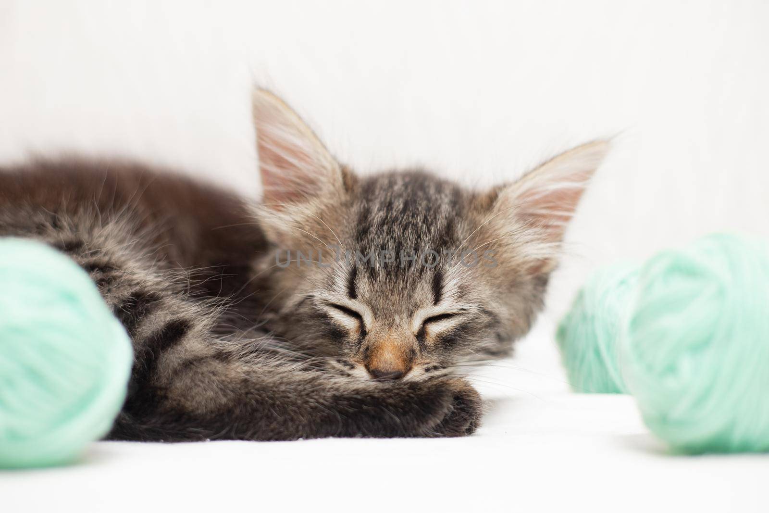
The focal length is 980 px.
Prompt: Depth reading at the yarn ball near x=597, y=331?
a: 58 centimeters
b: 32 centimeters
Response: b

